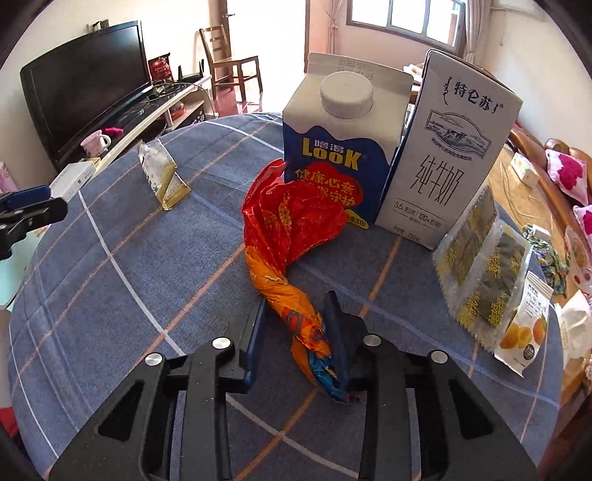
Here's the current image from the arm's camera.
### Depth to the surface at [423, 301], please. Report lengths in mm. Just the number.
131

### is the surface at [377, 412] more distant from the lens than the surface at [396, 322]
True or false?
false

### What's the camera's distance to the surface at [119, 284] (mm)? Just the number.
135

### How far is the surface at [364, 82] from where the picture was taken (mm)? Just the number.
100

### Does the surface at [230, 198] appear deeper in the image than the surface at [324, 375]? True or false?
true

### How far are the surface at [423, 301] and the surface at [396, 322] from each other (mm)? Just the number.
27

